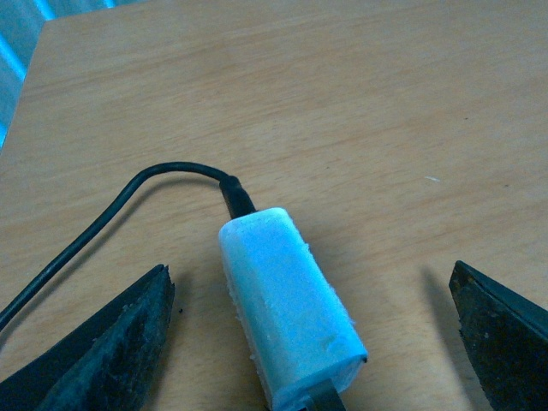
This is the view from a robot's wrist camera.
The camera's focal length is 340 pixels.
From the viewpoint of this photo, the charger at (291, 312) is 9 centimetres away.
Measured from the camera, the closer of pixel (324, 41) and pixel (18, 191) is pixel (18, 191).
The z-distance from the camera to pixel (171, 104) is 20 centimetres.
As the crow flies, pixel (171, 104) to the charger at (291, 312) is 16 centimetres.
